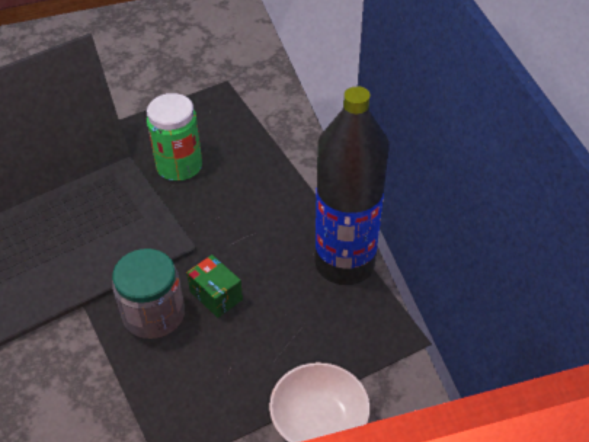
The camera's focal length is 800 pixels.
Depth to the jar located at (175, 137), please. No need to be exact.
1215 millimetres

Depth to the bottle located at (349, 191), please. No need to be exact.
1006 millimetres

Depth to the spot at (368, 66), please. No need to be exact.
1870 millimetres

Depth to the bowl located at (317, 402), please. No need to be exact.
1024 millimetres

